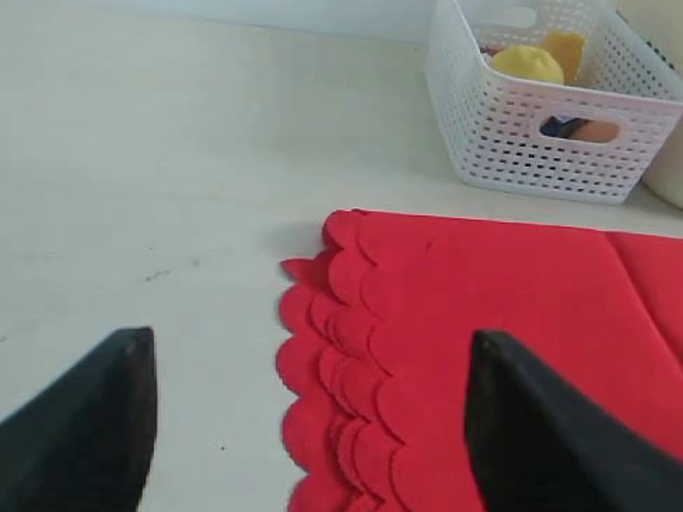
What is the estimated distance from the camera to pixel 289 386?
330mm

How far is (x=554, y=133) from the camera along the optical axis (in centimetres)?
46.8

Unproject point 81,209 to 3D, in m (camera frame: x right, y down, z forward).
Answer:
(-0.152, -0.027, 0.398)

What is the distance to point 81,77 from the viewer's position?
1.681ft

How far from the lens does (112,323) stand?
1.112ft

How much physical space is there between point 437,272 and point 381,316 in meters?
0.050

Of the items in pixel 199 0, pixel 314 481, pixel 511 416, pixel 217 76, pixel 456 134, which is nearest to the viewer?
pixel 511 416

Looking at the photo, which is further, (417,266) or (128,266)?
(417,266)

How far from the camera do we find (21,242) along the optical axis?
14.52 inches

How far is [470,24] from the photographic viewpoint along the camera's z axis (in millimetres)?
616

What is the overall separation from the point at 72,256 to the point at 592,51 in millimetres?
461

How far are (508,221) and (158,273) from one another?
235 millimetres

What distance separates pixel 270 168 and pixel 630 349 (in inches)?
9.59

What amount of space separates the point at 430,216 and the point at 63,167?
0.232m

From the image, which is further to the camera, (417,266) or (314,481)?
(417,266)

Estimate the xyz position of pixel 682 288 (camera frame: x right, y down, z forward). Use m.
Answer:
(0.205, 0.019, 0.432)

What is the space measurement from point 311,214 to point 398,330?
0.107 metres

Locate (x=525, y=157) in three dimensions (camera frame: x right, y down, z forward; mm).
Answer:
(126, -68, 476)

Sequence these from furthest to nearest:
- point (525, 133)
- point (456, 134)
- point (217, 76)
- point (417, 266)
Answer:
1. point (217, 76)
2. point (456, 134)
3. point (525, 133)
4. point (417, 266)

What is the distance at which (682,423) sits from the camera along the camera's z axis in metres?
0.355

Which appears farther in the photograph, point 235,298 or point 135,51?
point 135,51

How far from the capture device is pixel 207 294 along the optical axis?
1.199 feet

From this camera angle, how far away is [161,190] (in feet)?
1.395
